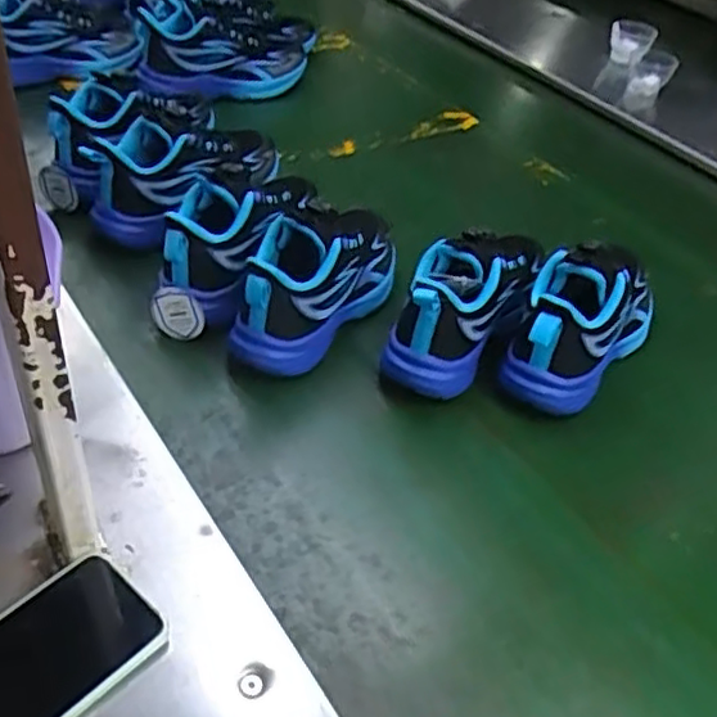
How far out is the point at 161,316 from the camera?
684 millimetres

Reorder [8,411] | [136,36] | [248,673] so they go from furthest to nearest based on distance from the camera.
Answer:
[136,36] > [8,411] > [248,673]

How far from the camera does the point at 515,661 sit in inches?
19.27

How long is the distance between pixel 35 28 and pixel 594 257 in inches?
30.66

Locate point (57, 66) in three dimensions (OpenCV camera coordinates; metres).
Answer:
(-0.409, -0.396, 1.060)

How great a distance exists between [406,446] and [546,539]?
0.13m

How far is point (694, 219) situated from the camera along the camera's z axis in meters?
1.09

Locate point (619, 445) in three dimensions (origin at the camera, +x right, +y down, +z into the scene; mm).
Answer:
(210, 71, 647)

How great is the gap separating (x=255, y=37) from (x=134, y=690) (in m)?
0.86

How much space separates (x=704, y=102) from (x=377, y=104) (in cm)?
48.7

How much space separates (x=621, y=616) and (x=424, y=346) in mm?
240

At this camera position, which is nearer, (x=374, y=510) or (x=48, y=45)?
(x=374, y=510)

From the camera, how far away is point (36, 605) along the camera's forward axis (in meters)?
0.45

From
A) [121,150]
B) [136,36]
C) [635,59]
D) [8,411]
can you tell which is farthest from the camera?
[635,59]

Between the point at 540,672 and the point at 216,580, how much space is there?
20.9 centimetres

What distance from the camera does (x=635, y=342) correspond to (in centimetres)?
73.6

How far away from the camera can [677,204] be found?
43.00 inches

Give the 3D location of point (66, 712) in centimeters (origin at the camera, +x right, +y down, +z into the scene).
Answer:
(-15.5, 18.8, 40.3)

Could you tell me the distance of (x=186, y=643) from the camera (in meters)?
0.46

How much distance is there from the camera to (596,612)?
0.53 meters

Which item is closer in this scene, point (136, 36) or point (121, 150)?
point (121, 150)

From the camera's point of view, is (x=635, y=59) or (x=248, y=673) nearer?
(x=248, y=673)

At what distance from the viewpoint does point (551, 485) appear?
1.999 feet
